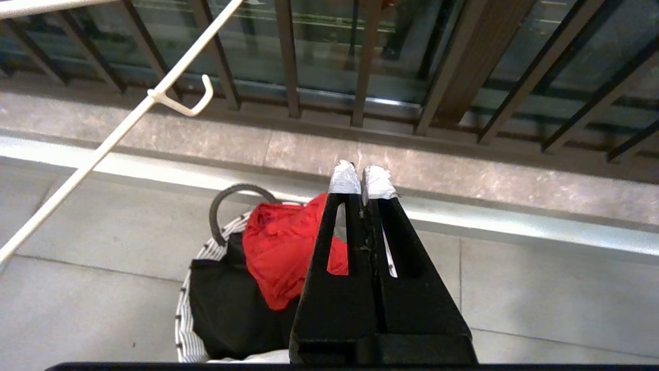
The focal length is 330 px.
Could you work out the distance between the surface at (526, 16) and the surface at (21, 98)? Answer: 1.030 m
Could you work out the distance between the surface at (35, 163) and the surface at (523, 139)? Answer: 1.270 m
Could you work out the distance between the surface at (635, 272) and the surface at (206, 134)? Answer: 1.146 m
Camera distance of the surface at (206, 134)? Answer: 0.733 m
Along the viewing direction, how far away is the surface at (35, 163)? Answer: 0.946 m
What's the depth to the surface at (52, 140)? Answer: 0.748 m
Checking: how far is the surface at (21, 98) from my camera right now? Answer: 0.760 m
